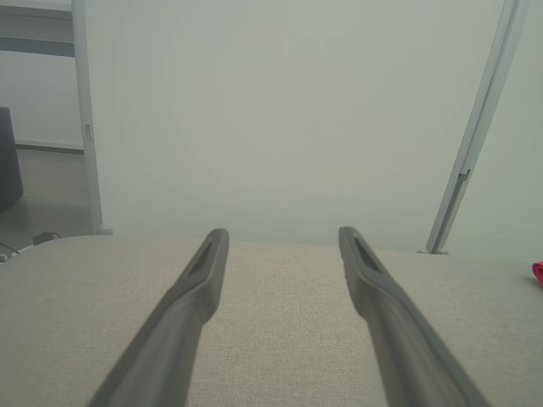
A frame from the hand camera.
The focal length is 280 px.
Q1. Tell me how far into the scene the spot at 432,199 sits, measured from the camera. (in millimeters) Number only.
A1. 791

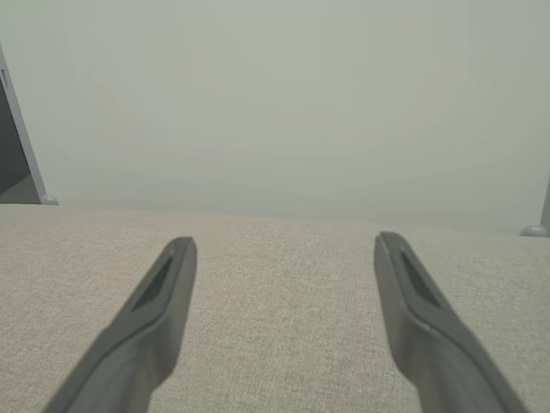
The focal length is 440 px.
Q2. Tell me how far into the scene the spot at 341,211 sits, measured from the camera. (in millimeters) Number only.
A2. 776

